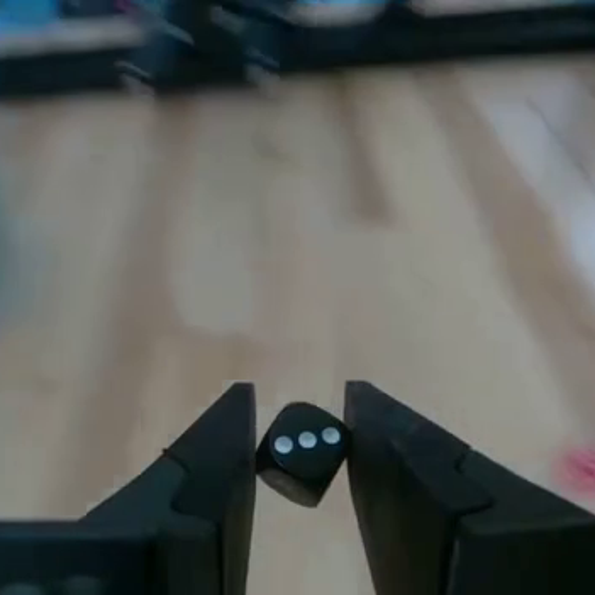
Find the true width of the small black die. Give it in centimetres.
approx. 1.5cm

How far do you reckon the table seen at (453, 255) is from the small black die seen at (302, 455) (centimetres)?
approx. 23.0cm

